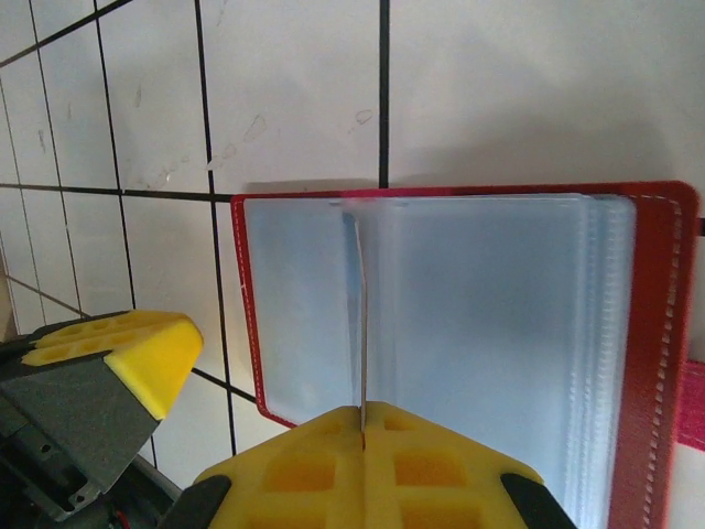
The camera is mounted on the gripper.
Operator: Work out how far the spot at (x=172, y=159) is from the camera's viewpoint. Give it in cm.
Robot: From the viewpoint of this photo, the spot at (x=172, y=159) is 22.4 cm away.
Operator: As seen in the photo, which lies farther from the camera: the spot at (x=394, y=28) or the spot at (x=88, y=96)?
Robot: Of the two, the spot at (x=394, y=28) and the spot at (x=88, y=96), the farther is the spot at (x=88, y=96).
Operator: How do the spot at (x=282, y=76) and the spot at (x=577, y=368) compare, which is closer to the camera?
Robot: Looking at the spot at (x=282, y=76) and the spot at (x=577, y=368), what sits nearer the lens is the spot at (x=577, y=368).
